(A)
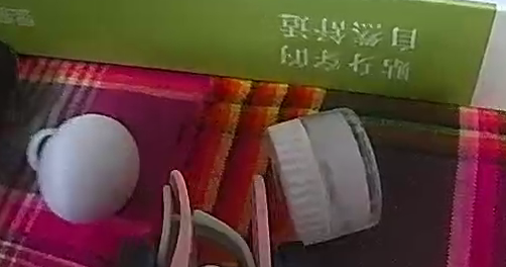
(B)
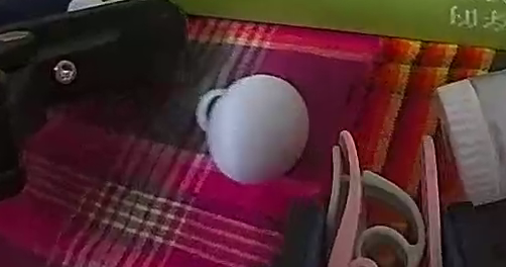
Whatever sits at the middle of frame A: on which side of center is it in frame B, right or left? right
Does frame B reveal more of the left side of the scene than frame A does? yes
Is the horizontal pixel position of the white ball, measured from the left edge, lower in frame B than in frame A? no
